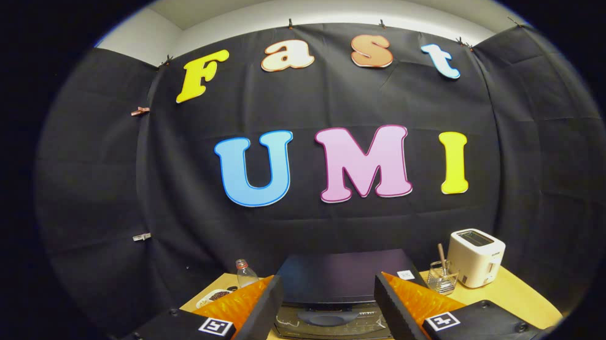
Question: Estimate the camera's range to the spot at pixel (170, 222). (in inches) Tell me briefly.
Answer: Its depth is about 31.4 inches.

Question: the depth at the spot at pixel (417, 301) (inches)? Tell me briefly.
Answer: It's roughly 2.9 inches from the lens.

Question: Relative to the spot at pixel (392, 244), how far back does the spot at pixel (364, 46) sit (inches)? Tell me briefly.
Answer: The spot at pixel (364, 46) is 5.7 inches farther back.

